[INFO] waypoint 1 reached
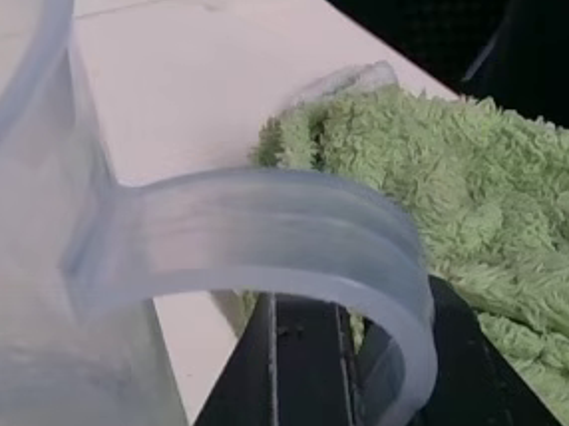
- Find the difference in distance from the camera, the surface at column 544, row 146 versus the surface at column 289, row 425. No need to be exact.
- Approximately 14 centimeters.
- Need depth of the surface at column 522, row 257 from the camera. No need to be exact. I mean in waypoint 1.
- Approximately 18 centimeters.
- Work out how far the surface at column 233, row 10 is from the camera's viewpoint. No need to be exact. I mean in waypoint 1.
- Approximately 34 centimeters.
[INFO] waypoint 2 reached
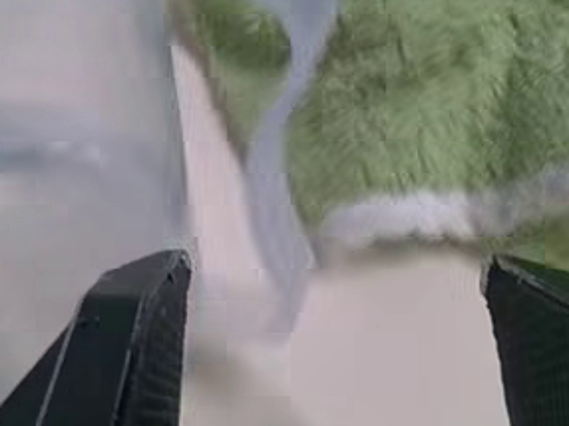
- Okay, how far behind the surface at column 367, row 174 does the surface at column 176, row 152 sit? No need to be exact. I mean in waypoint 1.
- Approximately 5 centimeters.
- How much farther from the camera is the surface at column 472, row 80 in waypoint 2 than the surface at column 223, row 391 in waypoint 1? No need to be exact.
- 12 centimeters.
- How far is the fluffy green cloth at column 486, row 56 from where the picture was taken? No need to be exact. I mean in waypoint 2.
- Approximately 19 centimeters.
